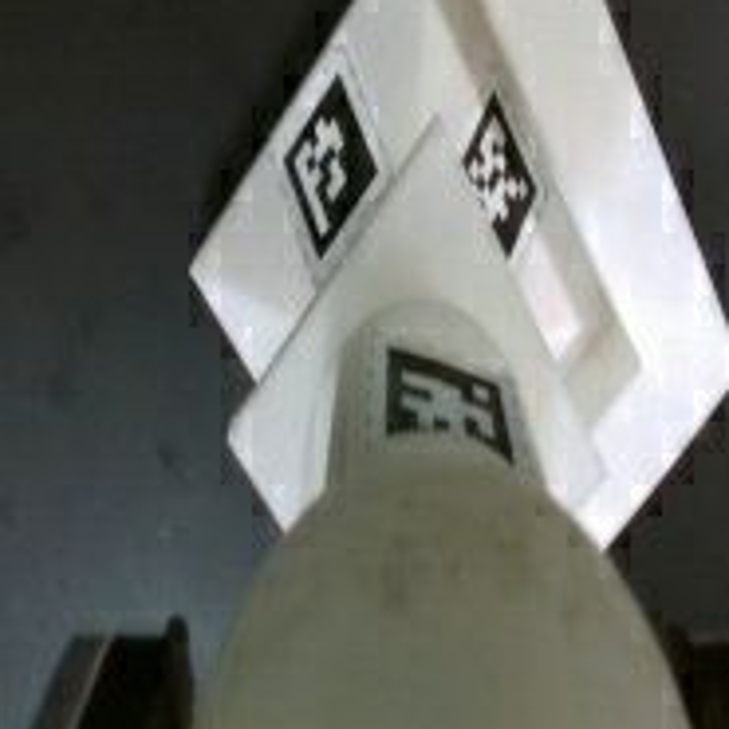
**If you measured straight from the surface at (33,419) to the surface at (727,600) with a ruler, what would you get (cm)? Return JSON.**
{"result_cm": 23.2}

**camera to the surface at (648,265) distance pls
In cm, please. Return JSON.**
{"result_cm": 15.3}

**Let me know the depth of the surface at (128,703). In cm, please. Return JSON.**
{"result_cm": 8.6}

**Figure out whether the surface at (482,321) or the surface at (53,419) is nearer the camera. Return JSON.**
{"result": "surface at (482,321)"}

